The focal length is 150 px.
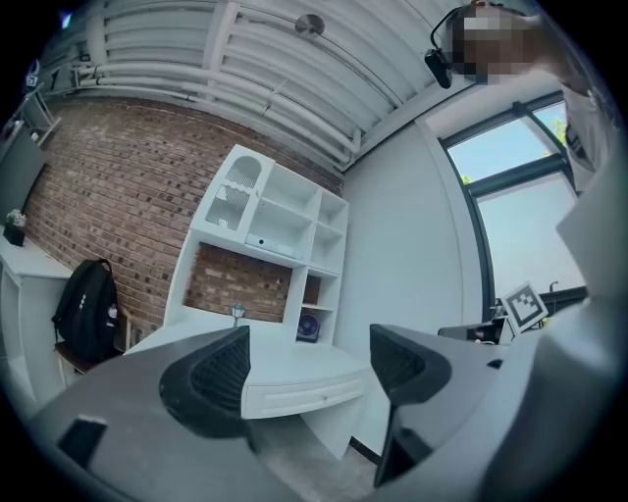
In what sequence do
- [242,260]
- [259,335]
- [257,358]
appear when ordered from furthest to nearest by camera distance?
[242,260], [259,335], [257,358]

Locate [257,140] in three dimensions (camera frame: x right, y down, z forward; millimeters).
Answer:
(-631, -1222, 1342)

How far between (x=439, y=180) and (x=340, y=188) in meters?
1.215

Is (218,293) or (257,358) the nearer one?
(257,358)

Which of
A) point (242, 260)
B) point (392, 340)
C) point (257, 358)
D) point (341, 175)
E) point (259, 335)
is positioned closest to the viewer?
point (392, 340)

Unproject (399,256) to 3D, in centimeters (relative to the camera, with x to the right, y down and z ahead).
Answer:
(61.1, 3.2, 99.0)

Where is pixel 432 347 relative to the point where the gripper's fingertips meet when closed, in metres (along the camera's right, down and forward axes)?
(0.040, -0.014, -0.065)

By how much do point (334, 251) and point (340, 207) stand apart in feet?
1.424

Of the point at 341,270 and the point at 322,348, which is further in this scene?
the point at 341,270

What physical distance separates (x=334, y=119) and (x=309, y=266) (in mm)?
1722

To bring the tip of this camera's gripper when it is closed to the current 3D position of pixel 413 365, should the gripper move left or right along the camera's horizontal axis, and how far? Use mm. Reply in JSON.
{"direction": "right", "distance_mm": 32}

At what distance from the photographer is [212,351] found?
0.048 m

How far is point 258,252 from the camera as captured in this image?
34.42 inches

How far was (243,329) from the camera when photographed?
7.9cm

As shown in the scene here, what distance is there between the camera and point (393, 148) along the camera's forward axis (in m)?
1.299

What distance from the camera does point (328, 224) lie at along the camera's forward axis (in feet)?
4.796

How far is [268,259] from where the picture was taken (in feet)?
3.305

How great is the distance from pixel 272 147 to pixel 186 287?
1.594 metres

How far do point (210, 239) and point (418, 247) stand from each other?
1340 mm

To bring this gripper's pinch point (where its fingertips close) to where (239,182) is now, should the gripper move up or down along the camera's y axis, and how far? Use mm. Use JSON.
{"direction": "up", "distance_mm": 491}

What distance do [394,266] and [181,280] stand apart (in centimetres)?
138.1

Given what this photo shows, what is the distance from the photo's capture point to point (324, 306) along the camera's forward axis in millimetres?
1138

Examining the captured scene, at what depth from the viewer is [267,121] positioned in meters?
1.219

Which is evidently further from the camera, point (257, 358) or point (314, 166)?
point (314, 166)

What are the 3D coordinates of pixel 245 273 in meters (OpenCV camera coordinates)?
(-0.530, 0.161, 1.067)

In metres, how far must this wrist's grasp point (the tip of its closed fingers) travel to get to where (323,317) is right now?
1.078

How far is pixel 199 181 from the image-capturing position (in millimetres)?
980
